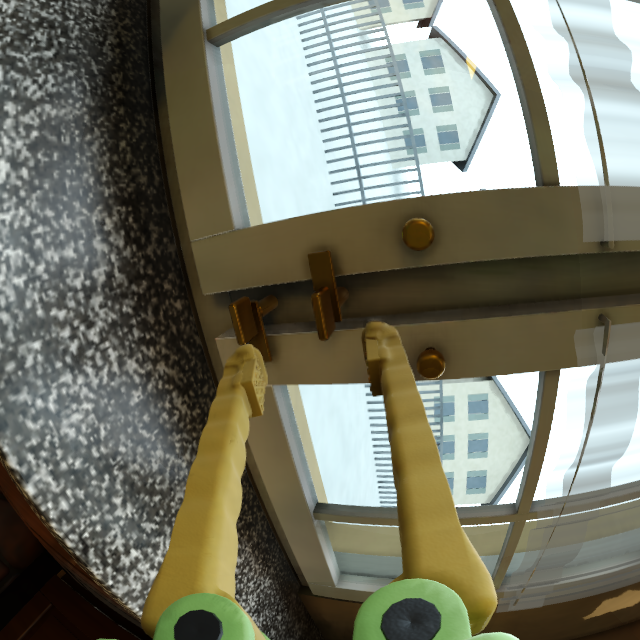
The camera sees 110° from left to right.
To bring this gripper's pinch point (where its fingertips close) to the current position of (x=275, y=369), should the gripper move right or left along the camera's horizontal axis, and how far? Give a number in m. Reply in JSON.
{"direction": "left", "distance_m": 0.038}

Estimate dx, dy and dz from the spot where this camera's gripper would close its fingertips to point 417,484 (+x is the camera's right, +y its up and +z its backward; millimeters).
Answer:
(25, -18, 106)

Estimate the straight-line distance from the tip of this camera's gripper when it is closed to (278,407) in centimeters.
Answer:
16.8

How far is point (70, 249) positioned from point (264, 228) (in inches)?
6.38

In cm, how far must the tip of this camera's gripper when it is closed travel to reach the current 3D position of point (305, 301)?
14.4

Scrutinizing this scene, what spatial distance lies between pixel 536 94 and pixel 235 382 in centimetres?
27.9

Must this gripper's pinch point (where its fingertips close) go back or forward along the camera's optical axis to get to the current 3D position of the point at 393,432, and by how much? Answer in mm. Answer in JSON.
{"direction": "back", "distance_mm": 83}

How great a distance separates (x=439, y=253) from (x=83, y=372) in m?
0.288

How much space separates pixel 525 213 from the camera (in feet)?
0.656

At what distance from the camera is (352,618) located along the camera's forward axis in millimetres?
492

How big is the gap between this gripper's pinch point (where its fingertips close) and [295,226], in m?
0.125

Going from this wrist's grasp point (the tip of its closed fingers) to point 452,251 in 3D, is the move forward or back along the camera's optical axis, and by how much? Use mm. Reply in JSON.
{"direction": "forward", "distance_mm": 54}

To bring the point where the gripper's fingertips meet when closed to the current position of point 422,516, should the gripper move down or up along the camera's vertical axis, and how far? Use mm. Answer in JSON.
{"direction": "down", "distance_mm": 21}

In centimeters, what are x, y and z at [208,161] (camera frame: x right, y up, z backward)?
(-9.7, 13.8, -25.7)

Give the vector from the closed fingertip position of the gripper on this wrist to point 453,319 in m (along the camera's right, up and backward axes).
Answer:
(0.107, 0.020, -0.073)

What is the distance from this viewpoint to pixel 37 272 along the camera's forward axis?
0.586ft

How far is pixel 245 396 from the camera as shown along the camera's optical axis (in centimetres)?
13.7

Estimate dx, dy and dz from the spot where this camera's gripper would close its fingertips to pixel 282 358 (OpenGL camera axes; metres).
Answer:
(-0.030, -0.016, -0.126)

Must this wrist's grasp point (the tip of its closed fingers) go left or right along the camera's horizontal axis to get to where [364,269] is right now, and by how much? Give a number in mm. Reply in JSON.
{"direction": "right", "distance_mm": 37}

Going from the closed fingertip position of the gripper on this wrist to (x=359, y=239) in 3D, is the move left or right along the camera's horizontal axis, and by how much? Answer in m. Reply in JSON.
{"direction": "right", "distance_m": 0.033}
